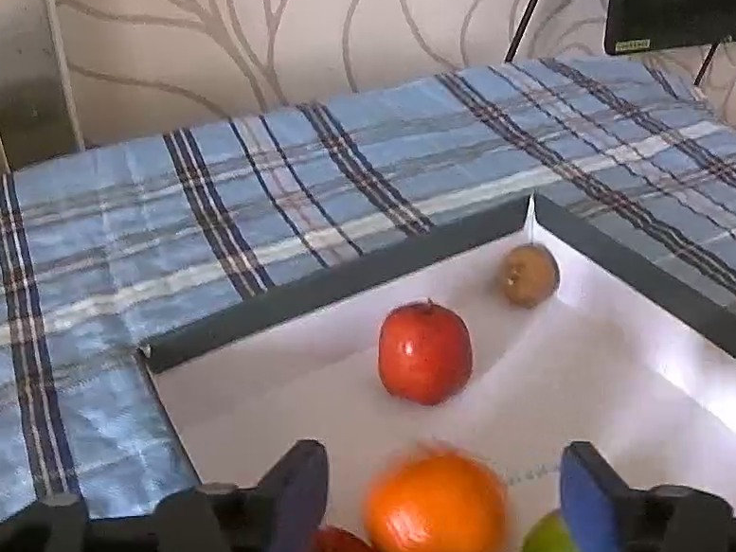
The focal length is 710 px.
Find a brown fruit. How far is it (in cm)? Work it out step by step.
Pixel: (529, 273)
Opposite edges: (506, 298), (550, 253)
Apparent span = √((550 − 506)² + (298 − 253)²) = 63 px
True span ≈ 2.6 cm
Distance = focal length × true span ÷ apparent span = 710 × 2.6 ÷ 63 = 29.3 cm
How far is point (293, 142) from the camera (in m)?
0.394
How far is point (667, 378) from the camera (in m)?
0.260
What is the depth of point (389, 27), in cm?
57.0
